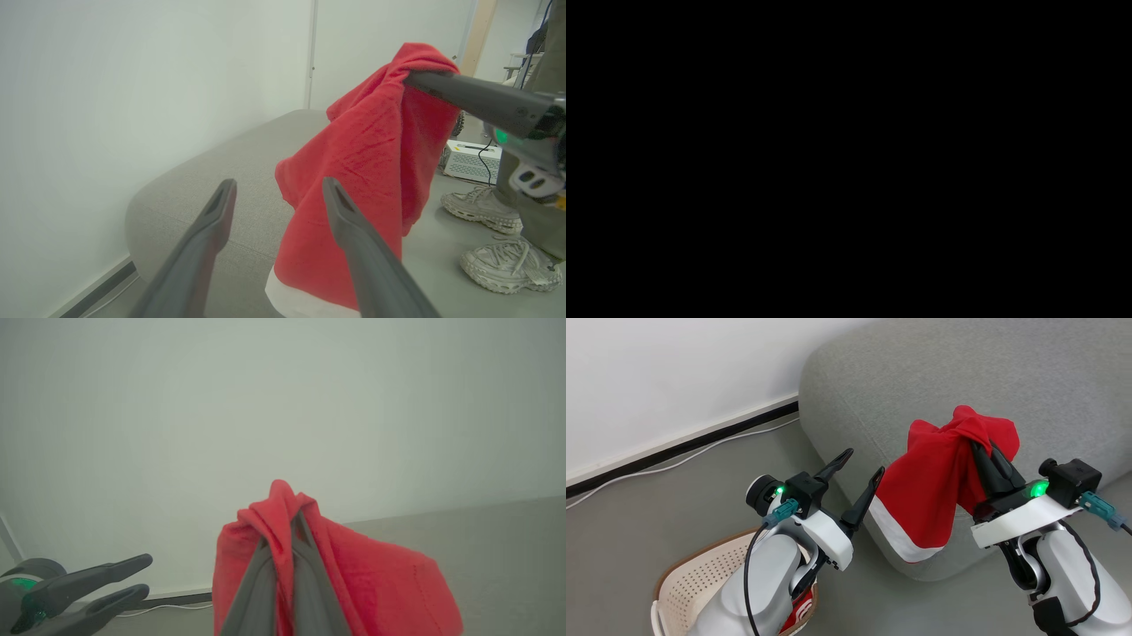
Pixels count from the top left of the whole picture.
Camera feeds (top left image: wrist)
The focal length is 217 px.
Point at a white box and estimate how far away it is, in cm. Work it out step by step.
Pixel: (471, 161)
Edge pixels: (466, 178), (474, 143)
Apparent span = sqrt((474 - 466)**2 + (178 - 143)**2) = 36 px
Real span ~ 20.0 cm
Depth = focal length * real span / apparent span = 217 * 20.0 / 36 = 120.6 cm
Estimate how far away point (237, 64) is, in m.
0.925
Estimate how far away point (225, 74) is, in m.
0.871
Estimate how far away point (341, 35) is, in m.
1.424
